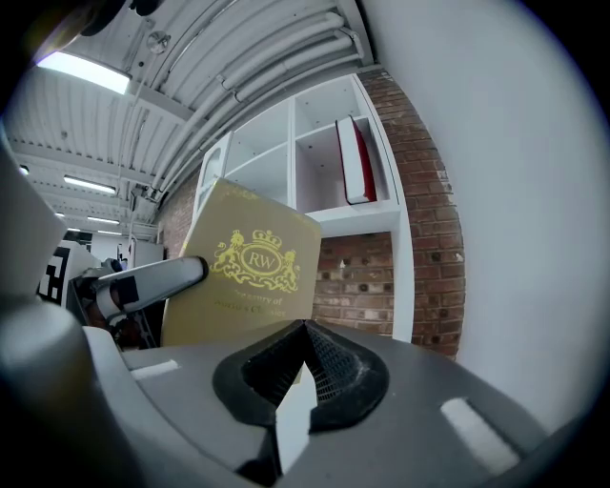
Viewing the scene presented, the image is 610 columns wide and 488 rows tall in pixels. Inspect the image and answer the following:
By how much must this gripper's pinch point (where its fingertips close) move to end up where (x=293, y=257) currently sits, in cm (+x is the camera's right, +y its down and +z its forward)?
(-0.8, -3.9, 7.6)

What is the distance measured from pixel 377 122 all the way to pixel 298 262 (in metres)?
0.466

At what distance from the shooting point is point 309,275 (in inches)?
7.61

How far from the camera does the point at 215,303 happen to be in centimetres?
11.9

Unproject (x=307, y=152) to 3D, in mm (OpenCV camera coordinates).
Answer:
(11, -369, 510)

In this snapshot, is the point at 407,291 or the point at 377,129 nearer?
the point at 407,291

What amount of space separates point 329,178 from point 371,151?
23.4cm

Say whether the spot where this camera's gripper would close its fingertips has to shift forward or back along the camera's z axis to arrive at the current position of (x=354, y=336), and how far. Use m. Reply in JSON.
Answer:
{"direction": "back", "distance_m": 0.026}

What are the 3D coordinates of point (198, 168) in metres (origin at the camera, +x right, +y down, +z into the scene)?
(-1.488, -1.105, 1.615)

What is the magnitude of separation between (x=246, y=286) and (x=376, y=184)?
0.478 meters

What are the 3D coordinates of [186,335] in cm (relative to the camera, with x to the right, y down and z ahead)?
(-10.7, 8.0, 9.6)

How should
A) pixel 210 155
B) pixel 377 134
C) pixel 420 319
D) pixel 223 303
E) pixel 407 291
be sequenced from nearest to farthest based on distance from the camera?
pixel 223 303 < pixel 407 291 < pixel 377 134 < pixel 420 319 < pixel 210 155

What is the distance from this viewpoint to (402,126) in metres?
0.541

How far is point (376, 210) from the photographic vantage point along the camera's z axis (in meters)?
0.314

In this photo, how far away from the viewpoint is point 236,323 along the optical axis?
12.6cm

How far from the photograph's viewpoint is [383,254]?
1.827 feet

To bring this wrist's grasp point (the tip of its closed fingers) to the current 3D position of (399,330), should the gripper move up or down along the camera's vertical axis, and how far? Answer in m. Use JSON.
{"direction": "down", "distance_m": 0.190}

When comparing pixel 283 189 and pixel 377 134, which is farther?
pixel 283 189

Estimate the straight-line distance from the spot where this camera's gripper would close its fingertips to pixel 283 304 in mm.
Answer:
61

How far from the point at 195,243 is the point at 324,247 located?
0.600m

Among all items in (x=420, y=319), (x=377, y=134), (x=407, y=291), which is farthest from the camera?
(x=420, y=319)

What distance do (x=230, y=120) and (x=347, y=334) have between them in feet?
5.909

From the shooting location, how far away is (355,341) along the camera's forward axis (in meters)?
0.073

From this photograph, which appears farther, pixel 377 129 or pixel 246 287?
pixel 377 129

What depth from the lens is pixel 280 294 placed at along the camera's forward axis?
162 mm

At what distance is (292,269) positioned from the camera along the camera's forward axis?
0.586 ft

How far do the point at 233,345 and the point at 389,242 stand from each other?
0.626 meters
